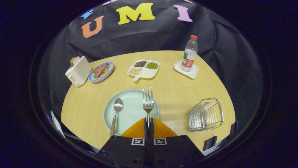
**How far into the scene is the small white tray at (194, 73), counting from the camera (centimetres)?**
35.9 cm

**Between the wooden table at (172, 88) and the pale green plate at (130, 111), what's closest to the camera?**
The pale green plate

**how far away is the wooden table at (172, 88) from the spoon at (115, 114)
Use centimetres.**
25.7 cm

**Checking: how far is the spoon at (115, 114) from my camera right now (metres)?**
0.228 m

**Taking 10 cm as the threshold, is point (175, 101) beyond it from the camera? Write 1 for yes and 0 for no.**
1

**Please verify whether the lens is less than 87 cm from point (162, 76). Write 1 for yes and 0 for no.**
1

